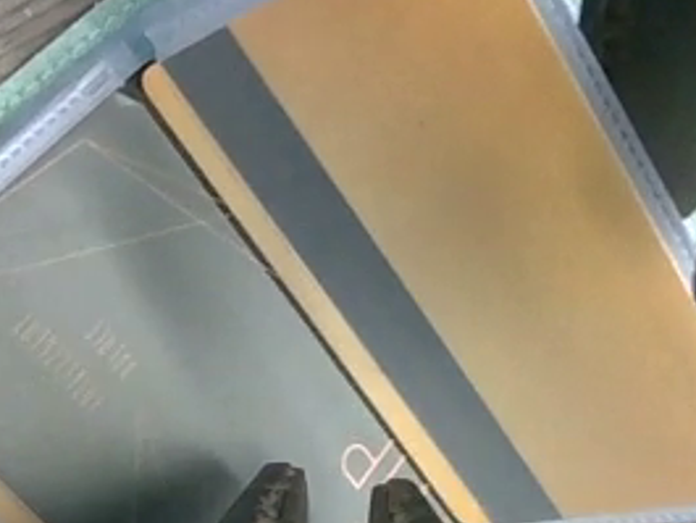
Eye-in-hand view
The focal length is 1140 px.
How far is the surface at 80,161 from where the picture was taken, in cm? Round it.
14 cm
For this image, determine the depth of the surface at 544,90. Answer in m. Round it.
0.12 m
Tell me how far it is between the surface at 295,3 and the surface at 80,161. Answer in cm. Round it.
3 cm
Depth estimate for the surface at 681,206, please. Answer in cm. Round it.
14 cm
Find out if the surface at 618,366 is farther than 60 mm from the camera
yes
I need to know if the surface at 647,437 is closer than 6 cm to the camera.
no
